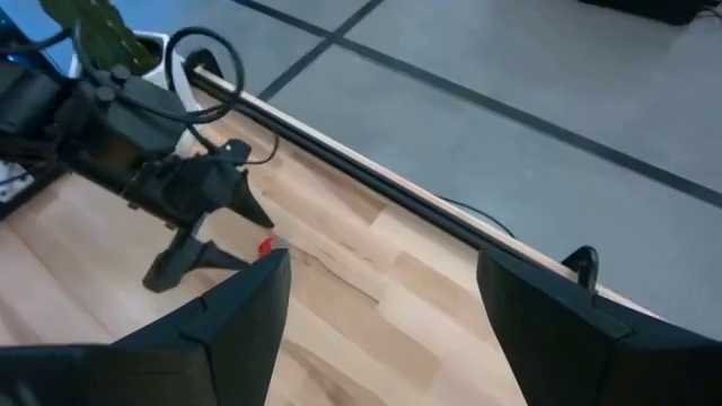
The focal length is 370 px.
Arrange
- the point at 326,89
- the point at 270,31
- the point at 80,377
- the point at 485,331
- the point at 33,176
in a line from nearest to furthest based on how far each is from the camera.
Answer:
1. the point at 80,377
2. the point at 485,331
3. the point at 33,176
4. the point at 326,89
5. the point at 270,31

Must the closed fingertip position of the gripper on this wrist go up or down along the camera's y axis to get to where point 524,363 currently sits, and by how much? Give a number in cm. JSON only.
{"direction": "down", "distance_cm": 1.9}

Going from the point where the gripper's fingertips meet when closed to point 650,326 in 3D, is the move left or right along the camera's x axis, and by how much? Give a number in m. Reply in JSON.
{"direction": "right", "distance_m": 0.039}

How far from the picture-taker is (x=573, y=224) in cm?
147.1

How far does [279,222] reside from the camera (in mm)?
514

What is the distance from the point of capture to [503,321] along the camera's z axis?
3.66 inches

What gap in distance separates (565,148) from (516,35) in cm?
84.6

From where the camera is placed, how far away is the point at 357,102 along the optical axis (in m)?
1.900

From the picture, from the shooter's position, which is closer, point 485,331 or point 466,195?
point 485,331

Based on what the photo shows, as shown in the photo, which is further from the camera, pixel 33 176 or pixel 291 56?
pixel 291 56

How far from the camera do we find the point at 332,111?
187.1cm

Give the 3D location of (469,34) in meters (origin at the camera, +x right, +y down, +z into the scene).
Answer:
(0.648, -0.983, 2.146)

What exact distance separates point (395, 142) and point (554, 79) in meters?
0.946

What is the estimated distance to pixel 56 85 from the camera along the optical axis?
30.7cm

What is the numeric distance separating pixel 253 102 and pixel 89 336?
40.9cm

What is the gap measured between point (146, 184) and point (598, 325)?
1.242ft

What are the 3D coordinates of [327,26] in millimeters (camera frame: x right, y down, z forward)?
(-196, -1090, 2277)

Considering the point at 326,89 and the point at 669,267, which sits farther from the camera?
the point at 326,89

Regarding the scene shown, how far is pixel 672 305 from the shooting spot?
129.0cm

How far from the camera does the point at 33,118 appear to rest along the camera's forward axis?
0.949ft

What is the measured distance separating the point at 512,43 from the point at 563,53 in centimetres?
27.7

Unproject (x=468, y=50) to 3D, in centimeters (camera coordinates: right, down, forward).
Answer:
(61.9, -86.0, 207.5)

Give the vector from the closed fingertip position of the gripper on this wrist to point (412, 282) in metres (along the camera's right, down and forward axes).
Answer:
(0.056, 0.082, 0.350)

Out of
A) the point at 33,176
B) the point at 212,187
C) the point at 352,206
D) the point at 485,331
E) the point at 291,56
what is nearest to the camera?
the point at 212,187

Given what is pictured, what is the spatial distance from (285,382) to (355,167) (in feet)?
0.970

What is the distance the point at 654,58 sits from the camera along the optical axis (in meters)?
1.969

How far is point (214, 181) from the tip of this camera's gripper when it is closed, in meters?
0.285
